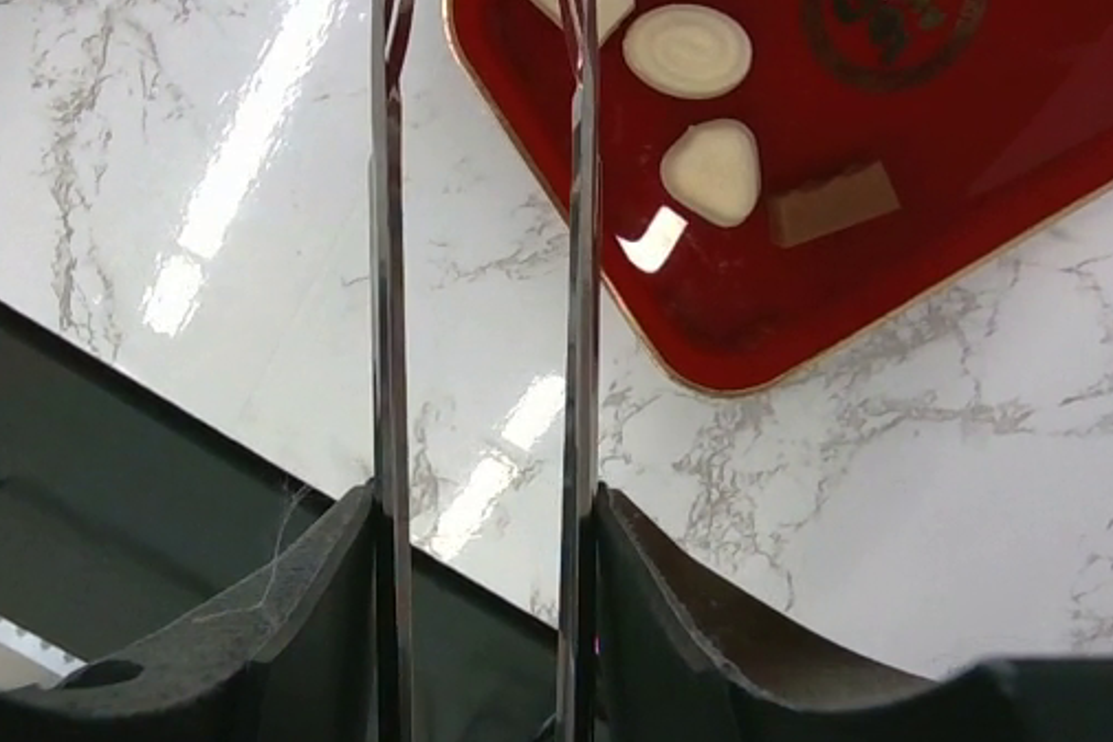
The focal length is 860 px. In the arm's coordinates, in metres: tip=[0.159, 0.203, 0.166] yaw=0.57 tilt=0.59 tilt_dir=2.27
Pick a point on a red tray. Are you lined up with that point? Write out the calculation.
Red tray: at (1054, 75)
Spot straight below the gripper: (525, 318)
Offset right in the picture ≈ 0.163 m
Offset up in the picture ≈ 0.078 m
Picture right, in the arm's axes = (cos(yaw), sin(yaw)) = (cos(0.57), sin(0.57)) = (0.842, 0.540)
Picture up, in the arm's axes = (-sin(yaw), cos(yaw)) = (-0.540, 0.842)
Move = offset right × picture right + offset up × picture up = 0.163 × (0.842, 0.540) + 0.078 × (-0.540, 0.842) = (0.095, 0.154) m
New position = tip + move = (0.159, 0.203) + (0.095, 0.154) = (0.254, 0.357) m
Length of the move = √(0.095² + 0.154²) = 0.181 m
Lined up (within 0.02 m)? 0.181 ≥ 0.02, so no
